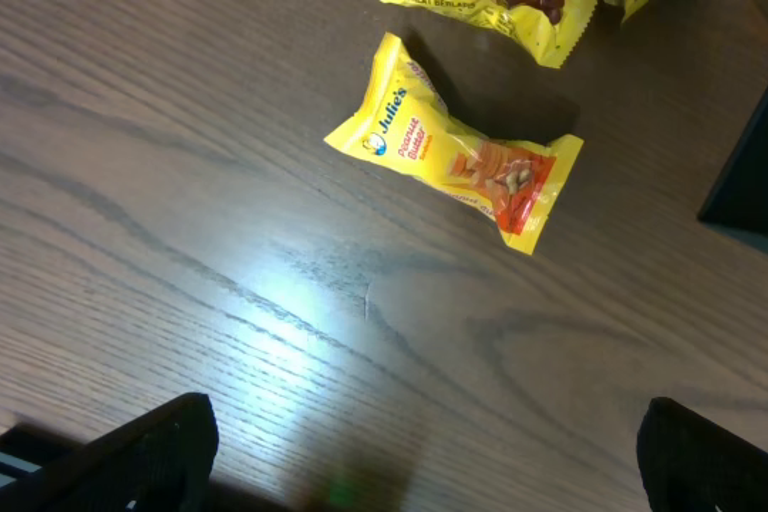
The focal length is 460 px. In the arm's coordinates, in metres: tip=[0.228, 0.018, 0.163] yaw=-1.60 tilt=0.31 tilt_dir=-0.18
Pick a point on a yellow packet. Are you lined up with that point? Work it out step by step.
Yellow packet: at (504, 177)
Going straight down, the gripper lands at: (408, 269)
Error right in the image ≈ 0.047 m
Error up in the image ≈ 0.051 m
Image right, in the arm's axes = (cos(yaw), sin(yaw)) = (cos(-1.60), sin(-1.60)) = (-0.029, -1.000)
Image up, in the arm's axes = (-sin(yaw), cos(yaw)) = (1.000, -0.029)
Move = error right × image right + error up × image up = 0.047 × (-0.029, -1.000) + 0.051 × (1.000, -0.029) = (0.050, -0.048) m
New position = tip + move = (0.228, 0.018) + (0.050, -0.048) = (0.278, -0.030) m
Length of the move = √(0.050² + (-0.048)²) = 0.069 m
Lined up (within 0.02 m)? 0.069 ≥ 0.02, so no
